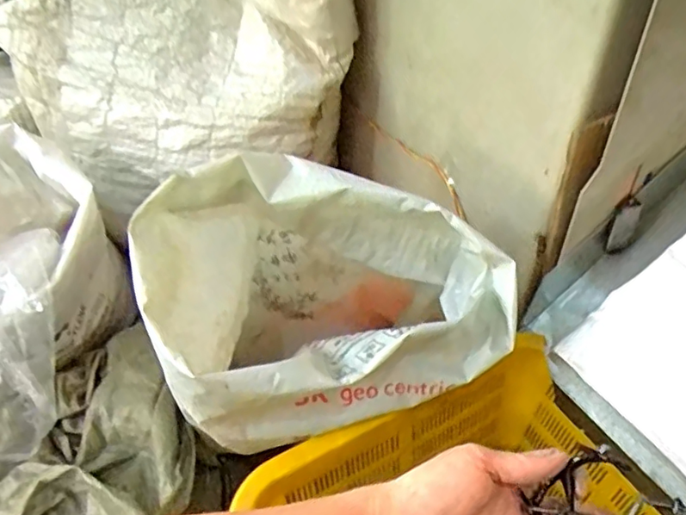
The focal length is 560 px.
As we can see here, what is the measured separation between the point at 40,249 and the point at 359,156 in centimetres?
53.1

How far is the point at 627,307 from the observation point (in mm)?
671

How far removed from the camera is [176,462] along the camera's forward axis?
691mm

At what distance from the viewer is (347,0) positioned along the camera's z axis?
0.797 m

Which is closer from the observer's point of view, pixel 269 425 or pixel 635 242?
pixel 269 425

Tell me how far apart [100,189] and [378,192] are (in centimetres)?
55.5

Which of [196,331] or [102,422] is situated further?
[102,422]

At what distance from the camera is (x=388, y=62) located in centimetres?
87.6

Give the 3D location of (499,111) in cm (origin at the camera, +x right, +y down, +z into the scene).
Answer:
(20.8, -19.3, 73.9)

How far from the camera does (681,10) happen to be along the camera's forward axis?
511 mm

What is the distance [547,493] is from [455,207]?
55.9 cm

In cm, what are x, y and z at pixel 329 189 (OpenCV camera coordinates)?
(-1.5, -7.4, 60.6)

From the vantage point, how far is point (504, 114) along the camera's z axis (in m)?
0.734

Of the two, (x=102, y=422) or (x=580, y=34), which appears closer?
(x=580, y=34)

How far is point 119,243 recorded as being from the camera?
3.222 feet

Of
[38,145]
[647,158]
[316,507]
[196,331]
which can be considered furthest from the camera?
[38,145]

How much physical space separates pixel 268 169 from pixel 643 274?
0.470 metres

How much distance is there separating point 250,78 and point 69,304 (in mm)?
411

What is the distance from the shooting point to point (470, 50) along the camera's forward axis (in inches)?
29.31

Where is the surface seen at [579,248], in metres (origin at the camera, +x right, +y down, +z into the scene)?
(0.292, -0.011, 0.685)

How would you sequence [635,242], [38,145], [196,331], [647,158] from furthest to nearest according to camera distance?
1. [38,145]
2. [635,242]
3. [647,158]
4. [196,331]

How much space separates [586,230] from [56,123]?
31.24 inches

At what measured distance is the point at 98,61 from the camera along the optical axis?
852 mm
